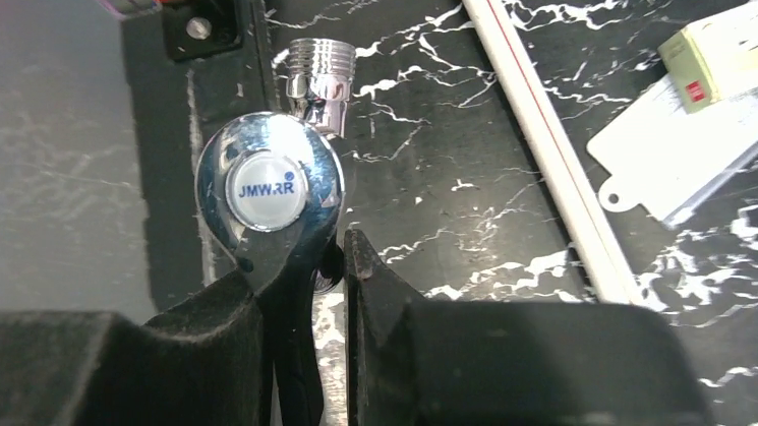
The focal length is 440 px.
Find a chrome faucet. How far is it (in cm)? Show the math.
Location: (271, 177)
Opposite edges: (209, 226), (334, 234)
Size in the image = √((334 - 209)² + (234 - 226)²) = 125 px
Physical size ≈ 2.5 cm
Distance = focal length × physical size / size in the image = 440 × 2.5 / 125 = 8.8 cm
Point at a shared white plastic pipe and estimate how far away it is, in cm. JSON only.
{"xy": [609, 272], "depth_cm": 29.2}
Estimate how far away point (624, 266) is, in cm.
29.3
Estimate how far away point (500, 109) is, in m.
0.34
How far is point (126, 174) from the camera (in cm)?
37.7
